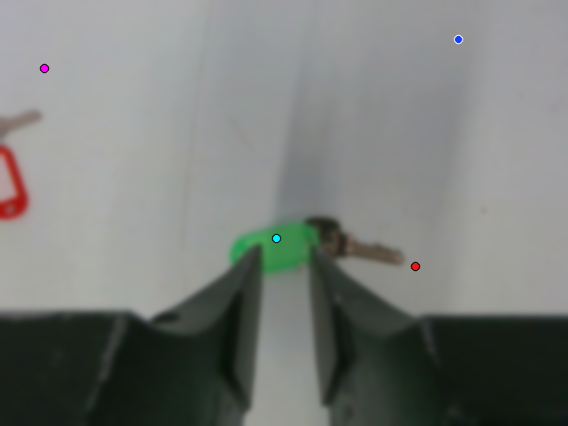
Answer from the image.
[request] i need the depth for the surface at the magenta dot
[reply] Somewhere near 216mm.
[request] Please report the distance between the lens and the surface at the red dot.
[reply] Depth: 175mm.
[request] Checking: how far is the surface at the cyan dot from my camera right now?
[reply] 185mm.
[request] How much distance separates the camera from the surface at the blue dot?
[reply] Somewhere near 173mm.
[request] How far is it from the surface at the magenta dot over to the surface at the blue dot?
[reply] 243mm
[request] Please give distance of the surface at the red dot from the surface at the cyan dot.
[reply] Best guess: 73mm.
